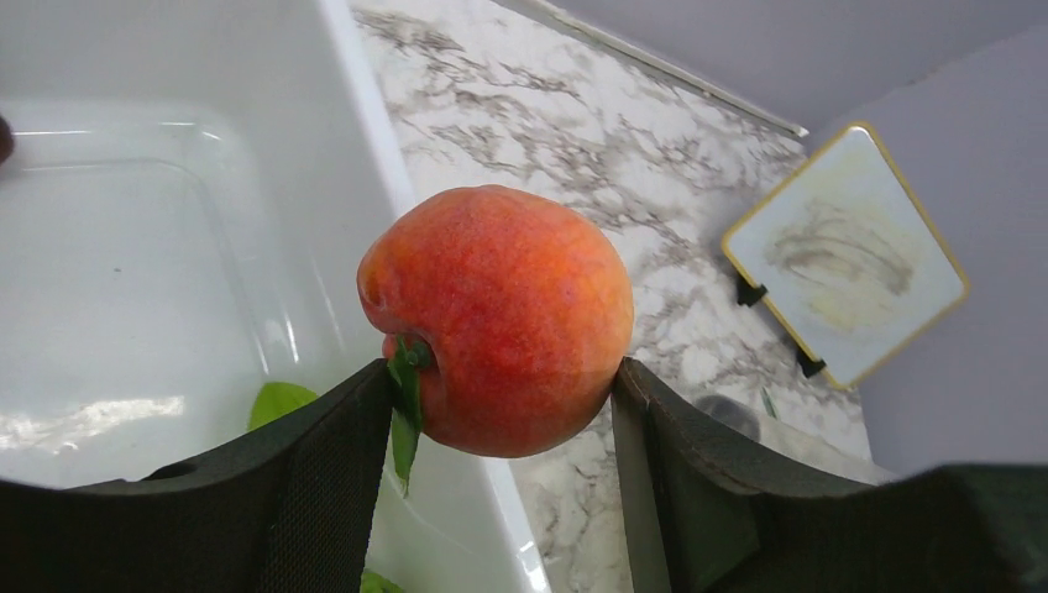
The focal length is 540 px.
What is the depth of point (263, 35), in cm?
28.3
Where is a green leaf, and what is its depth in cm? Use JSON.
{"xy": [282, 398], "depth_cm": 30.7}
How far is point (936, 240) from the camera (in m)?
0.657
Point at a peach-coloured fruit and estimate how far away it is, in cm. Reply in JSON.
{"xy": [492, 278], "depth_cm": 11.8}
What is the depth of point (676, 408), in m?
0.103
